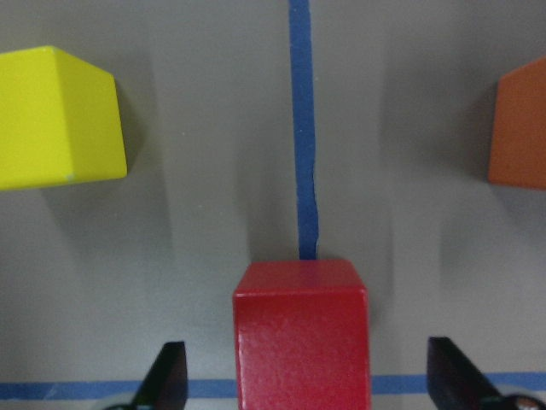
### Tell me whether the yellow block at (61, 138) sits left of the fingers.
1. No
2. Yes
2

